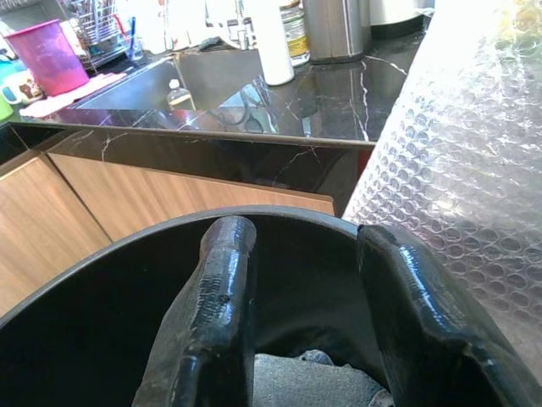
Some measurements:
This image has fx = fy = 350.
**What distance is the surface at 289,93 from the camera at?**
About 606 millimetres.

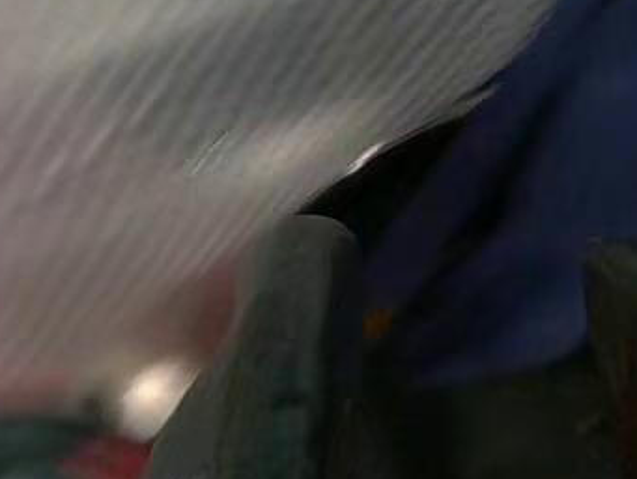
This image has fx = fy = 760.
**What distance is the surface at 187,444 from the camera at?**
About 65 millimetres.

